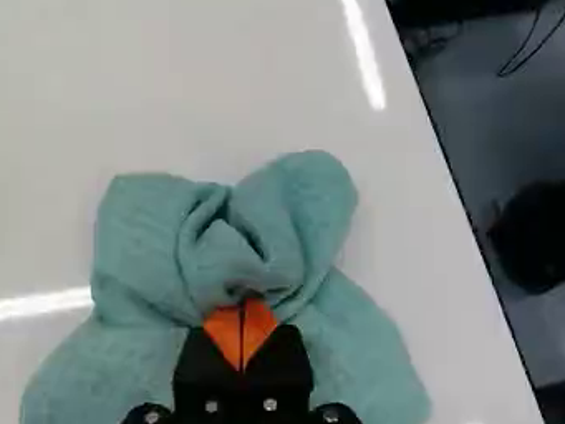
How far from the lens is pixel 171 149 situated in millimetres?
244

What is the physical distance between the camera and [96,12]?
272 mm

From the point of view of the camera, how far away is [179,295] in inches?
6.58

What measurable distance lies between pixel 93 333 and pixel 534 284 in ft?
3.587

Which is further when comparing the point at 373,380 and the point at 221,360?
the point at 373,380

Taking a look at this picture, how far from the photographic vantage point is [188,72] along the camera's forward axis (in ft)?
0.867

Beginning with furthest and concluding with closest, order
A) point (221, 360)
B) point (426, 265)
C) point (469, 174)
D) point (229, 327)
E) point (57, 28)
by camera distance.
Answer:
1. point (469, 174)
2. point (57, 28)
3. point (426, 265)
4. point (229, 327)
5. point (221, 360)

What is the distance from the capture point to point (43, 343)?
0.196 m

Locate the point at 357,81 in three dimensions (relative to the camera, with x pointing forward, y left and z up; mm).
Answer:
(275, -48, 84)

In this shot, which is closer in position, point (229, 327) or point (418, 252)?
point (229, 327)

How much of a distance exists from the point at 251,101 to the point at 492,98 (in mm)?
1188

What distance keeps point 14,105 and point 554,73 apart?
146.5 cm

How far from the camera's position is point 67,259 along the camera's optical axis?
0.213 m

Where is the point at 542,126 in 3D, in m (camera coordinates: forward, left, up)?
(1.227, -0.732, 0.237)

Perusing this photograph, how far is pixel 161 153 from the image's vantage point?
24.3cm

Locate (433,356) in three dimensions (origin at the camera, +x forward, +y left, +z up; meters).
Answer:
(0.220, -0.082, -0.080)

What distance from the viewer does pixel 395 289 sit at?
0.230 m

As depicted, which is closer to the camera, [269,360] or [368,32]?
[269,360]

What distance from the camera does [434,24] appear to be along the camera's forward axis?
1.304 metres

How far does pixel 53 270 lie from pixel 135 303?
7.1cm

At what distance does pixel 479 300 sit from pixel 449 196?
6.4cm

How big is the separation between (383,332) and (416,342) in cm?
4.4

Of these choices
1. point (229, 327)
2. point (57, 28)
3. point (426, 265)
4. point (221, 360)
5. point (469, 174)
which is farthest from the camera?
point (469, 174)
